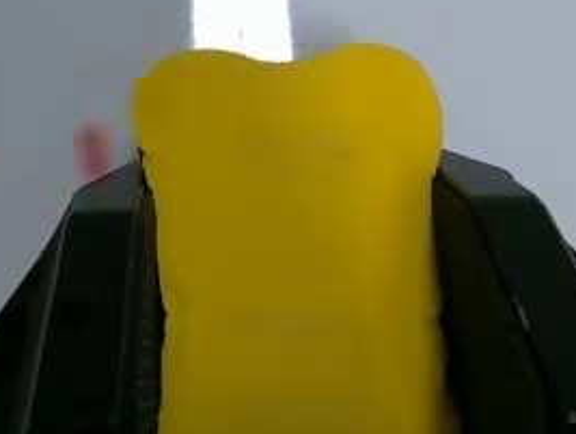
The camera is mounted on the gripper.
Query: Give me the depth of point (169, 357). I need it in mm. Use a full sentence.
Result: The camera sees point (169, 357) at a depth of 79 millimetres.
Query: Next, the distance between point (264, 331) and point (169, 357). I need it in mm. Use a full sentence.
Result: As the crow flies, point (264, 331) to point (169, 357) is 9 millimetres.
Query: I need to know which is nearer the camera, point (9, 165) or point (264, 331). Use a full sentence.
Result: Between point (264, 331) and point (9, 165), the nearer to the camera turns out to be point (264, 331).
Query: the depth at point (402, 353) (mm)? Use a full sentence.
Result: Point (402, 353) appears at a camera distance of 82 millimetres.
